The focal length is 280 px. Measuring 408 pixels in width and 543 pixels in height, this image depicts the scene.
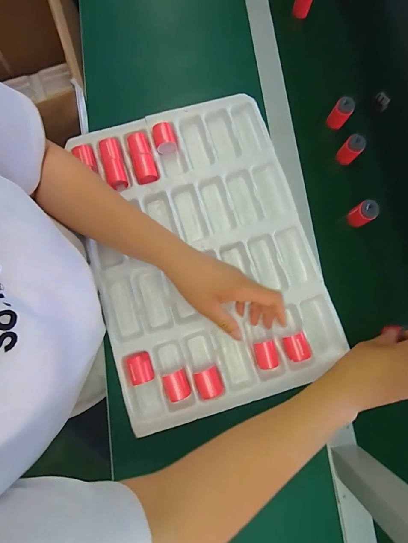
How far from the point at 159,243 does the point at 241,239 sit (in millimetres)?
142

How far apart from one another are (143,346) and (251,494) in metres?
0.208

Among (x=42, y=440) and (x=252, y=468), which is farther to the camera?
(x=252, y=468)

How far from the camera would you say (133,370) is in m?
0.372

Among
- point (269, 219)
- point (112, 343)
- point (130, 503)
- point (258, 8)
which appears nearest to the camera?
point (130, 503)

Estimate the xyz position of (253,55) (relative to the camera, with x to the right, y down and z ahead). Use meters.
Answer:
(0.090, -0.395, 0.510)

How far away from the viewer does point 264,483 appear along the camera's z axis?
282 millimetres

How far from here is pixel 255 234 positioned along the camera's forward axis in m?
0.423

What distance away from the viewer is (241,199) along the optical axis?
43.2 cm

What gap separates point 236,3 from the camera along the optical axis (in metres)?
0.527

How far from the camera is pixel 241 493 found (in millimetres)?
274

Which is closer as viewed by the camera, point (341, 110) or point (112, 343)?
point (112, 343)

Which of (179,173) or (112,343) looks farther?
(179,173)

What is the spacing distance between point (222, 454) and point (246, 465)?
2.7 centimetres

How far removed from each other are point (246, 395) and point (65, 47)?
0.624 m

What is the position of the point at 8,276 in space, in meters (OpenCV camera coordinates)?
(-0.151, 0.004, 0.216)

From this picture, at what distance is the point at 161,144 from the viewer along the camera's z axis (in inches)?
17.02

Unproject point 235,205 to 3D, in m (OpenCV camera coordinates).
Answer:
(0.048, -0.102, 0.432)

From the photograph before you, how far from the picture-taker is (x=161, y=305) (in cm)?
41.4

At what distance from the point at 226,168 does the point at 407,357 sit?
0.348 m

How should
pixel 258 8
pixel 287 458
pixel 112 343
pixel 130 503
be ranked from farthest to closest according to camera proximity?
pixel 258 8 > pixel 112 343 > pixel 287 458 > pixel 130 503

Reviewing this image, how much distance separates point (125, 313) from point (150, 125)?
0.297 metres

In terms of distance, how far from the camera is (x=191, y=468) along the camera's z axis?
29.0 cm
